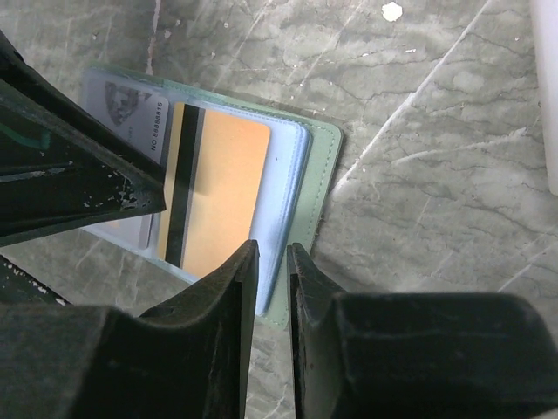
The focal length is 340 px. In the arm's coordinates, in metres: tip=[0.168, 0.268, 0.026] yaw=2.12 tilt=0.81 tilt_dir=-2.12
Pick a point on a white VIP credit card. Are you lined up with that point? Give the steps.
White VIP credit card: at (132, 113)
Spot straight below the gripper: (286, 240)
Error right in the image ≈ -0.086 m
Error up in the image ≈ 0.059 m
Image right, in the arm's axes = (cos(yaw), sin(yaw)) = (cos(2.12), sin(2.12)) = (-0.522, 0.853)
Image up, in the arm's axes = (-sin(yaw), cos(yaw)) = (-0.853, -0.522)
Move = error right · image right + error up · image up = -0.086 · (-0.522, 0.853) + 0.059 · (-0.853, -0.522) = (-0.005, -0.104) m
Target = tip + move = (0.168, 0.268) + (-0.005, -0.104) = (0.163, 0.164) m
Distance to move = √((-0.005)² + (-0.104)²) = 0.104 m
Lined up (within 0.02 m)? 0.104 ≥ 0.02, so no
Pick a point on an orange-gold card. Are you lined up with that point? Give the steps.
Orange-gold card: at (218, 148)
Spot straight below the gripper: (286, 240)
Error right in the image ≈ -0.032 m
Error up in the image ≈ 0.041 m
Image right, in the arm's axes = (cos(yaw), sin(yaw)) = (cos(2.12), sin(2.12)) = (-0.522, 0.853)
Image up, in the arm's axes = (-sin(yaw), cos(yaw)) = (-0.853, -0.522)
Move = error right · image right + error up · image up = -0.032 · (-0.522, 0.853) + 0.041 · (-0.853, -0.522) = (-0.018, -0.049) m
Target = tip + move = (0.168, 0.268) + (-0.018, -0.049) = (0.150, 0.219) m
Distance to move = √((-0.018)² + (-0.049)²) = 0.052 m
Lined up (within 0.02 m)? 0.052 ≥ 0.02, so no
